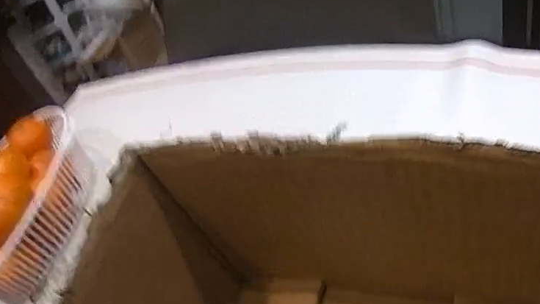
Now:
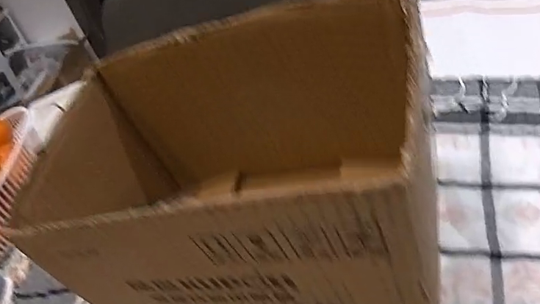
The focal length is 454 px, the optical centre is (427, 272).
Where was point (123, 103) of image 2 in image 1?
[174, 195]
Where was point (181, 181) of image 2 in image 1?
[249, 275]
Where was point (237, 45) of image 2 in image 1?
[341, 173]
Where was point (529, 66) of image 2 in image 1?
out of view
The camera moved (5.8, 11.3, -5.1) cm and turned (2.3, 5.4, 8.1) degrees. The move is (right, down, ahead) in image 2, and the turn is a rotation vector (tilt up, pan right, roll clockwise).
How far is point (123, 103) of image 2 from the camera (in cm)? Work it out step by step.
Match in image 1: (174, 195)
Lens distortion: too large to triangulate
Estimated depth: about 26.4 cm
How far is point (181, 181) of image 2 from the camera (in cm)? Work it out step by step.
Match in image 1: (249, 275)
Lens distortion: too large to triangulate
Estimated depth: about 34.7 cm
